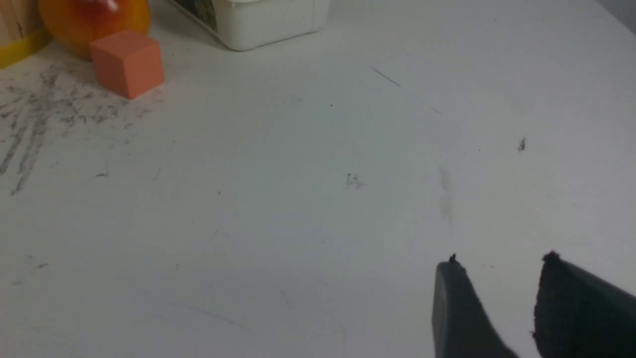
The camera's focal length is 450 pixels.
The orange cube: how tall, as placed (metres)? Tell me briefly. It's 0.035 meters tall.
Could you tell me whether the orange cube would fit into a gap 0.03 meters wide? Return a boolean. False
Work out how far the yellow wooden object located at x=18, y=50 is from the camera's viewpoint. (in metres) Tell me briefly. That's 0.371 meters.
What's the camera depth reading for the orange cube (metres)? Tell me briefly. Maybe 0.337 meters.
